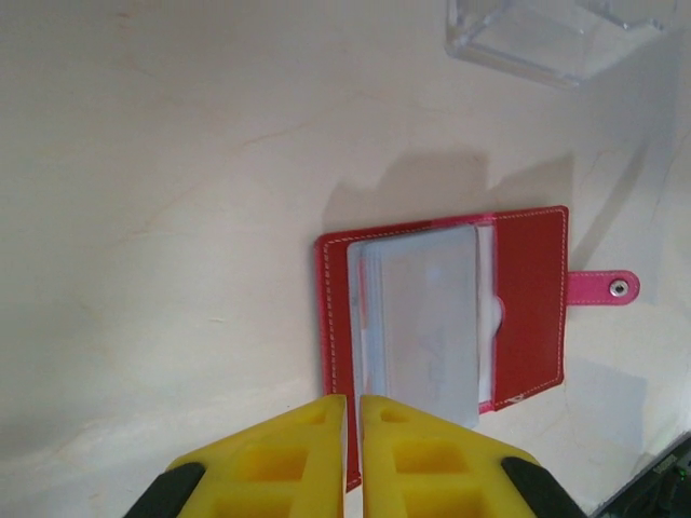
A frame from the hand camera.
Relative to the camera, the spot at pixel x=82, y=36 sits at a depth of 10.6 cm.
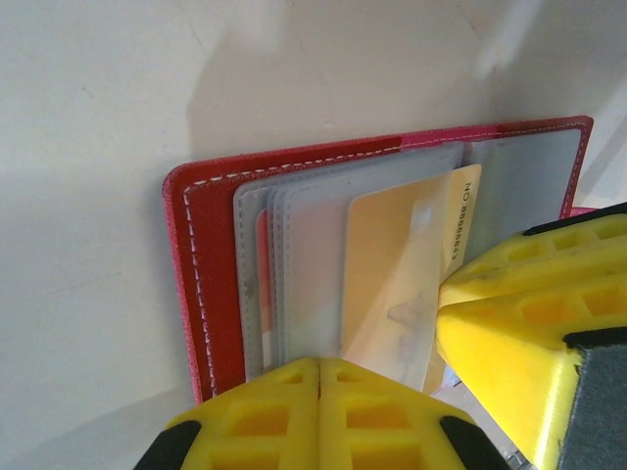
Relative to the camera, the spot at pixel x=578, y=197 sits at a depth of 18.1 cm.
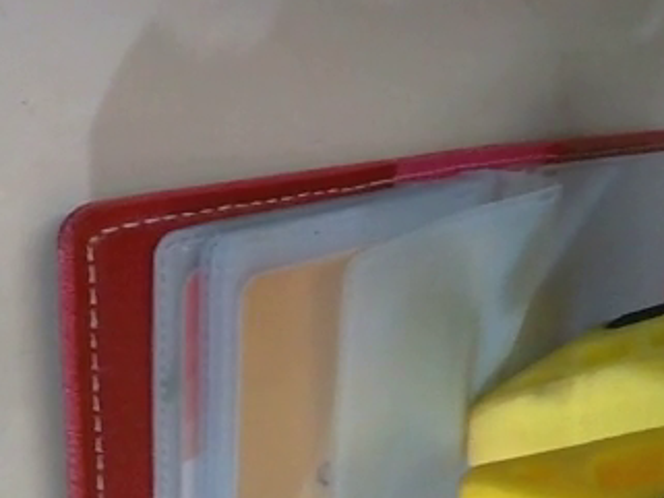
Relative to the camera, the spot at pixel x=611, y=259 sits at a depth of 18.8 cm.
